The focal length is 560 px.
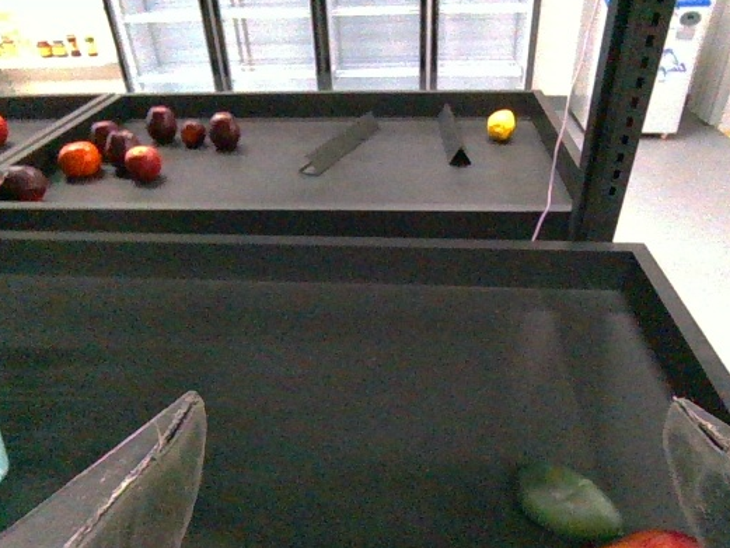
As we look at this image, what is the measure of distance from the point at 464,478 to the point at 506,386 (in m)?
0.153

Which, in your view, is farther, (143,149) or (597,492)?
(143,149)

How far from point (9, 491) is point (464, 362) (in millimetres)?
511

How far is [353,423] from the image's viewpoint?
24.48 inches

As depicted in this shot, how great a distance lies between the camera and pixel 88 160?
1.262 meters

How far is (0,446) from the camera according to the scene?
55.9cm

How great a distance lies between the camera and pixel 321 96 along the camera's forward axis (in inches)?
60.48

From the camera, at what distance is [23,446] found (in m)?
0.601

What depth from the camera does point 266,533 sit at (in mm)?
511

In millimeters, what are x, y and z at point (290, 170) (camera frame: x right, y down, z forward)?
(-163, -228, 1246)

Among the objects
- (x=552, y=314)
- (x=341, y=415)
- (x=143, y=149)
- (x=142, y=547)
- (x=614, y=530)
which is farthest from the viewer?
(x=143, y=149)

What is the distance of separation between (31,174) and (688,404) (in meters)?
1.279

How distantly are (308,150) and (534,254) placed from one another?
2.347ft

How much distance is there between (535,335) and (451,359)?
0.128 metres

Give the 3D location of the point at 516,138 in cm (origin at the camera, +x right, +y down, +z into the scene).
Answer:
(37.5, -33.7, 137.7)

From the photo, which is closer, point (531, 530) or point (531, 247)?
point (531, 530)

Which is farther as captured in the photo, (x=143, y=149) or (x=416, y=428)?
(x=143, y=149)

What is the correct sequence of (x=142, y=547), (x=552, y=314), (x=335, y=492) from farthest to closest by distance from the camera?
(x=552, y=314)
(x=335, y=492)
(x=142, y=547)

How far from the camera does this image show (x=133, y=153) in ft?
3.996

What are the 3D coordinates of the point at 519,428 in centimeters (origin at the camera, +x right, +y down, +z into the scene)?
(17.1, 17.1, 60.5)

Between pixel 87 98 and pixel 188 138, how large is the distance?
0.440m

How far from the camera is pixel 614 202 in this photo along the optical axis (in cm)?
79.3

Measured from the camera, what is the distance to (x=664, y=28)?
655 mm
